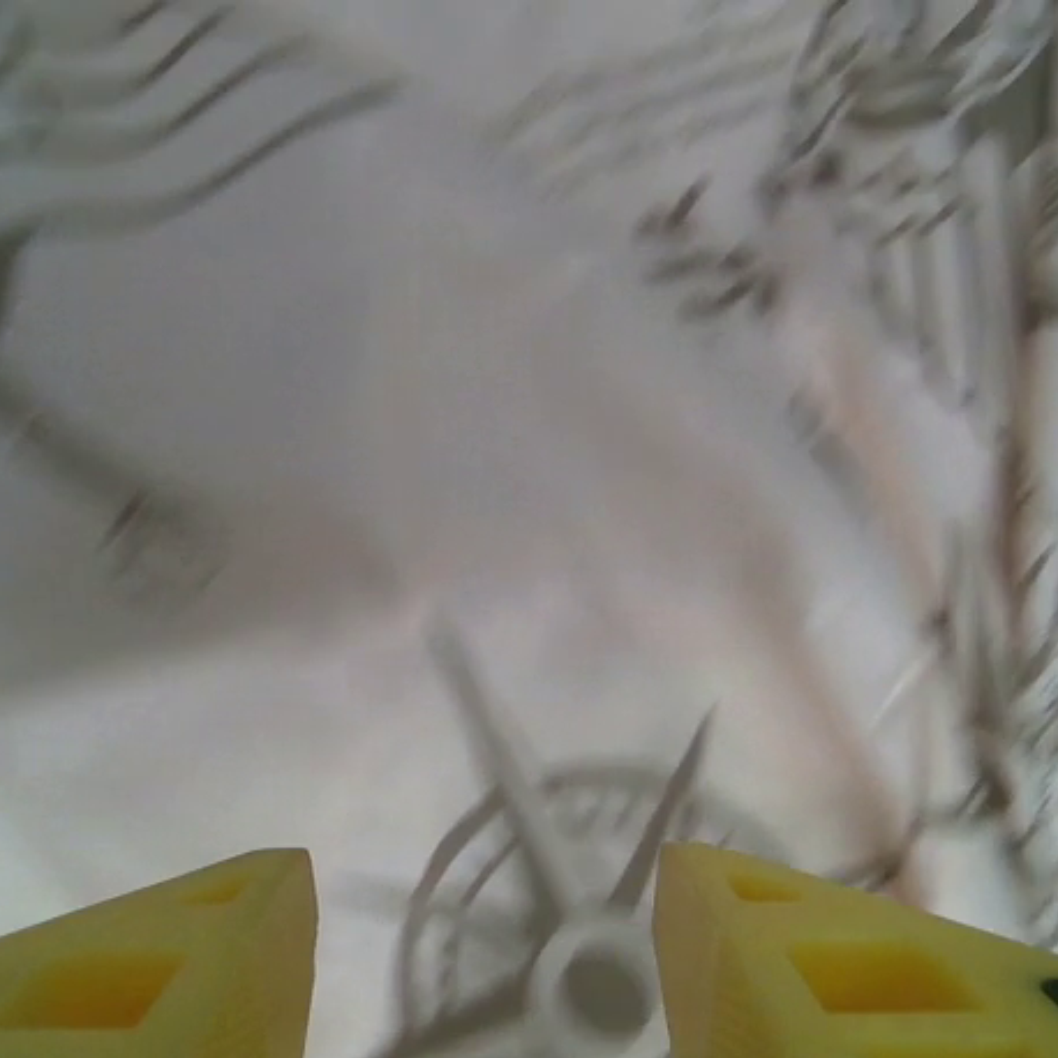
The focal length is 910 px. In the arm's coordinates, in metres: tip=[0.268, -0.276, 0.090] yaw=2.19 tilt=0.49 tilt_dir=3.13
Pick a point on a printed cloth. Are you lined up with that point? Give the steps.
Printed cloth: at (412, 414)
Going straight down, the gripper lands at: (360, 730)
Offset right in the image ≈ 0.010 m
Offset up in the image ≈ 0.055 m
Image right, in the arm's axes = (cos(yaw), sin(yaw)) = (cos(2.19), sin(2.19)) = (-0.580, 0.814)
Image up, in the arm's axes = (-sin(yaw), cos(yaw)) = (-0.814, -0.580)
Move = offset right · image right + offset up · image up = 0.010 · (-0.580, 0.814) + 0.055 · (-0.814, -0.580) = (-0.051, -0.024) m
Goal = tip + move = (0.268, -0.276) + (-0.051, -0.024) = (0.217, -0.300) m
Length of the move = √((-0.051)² + (-0.024)²) = 0.056 m
Lined up (within 0.02 m)? 0.056 ≥ 0.02, so no
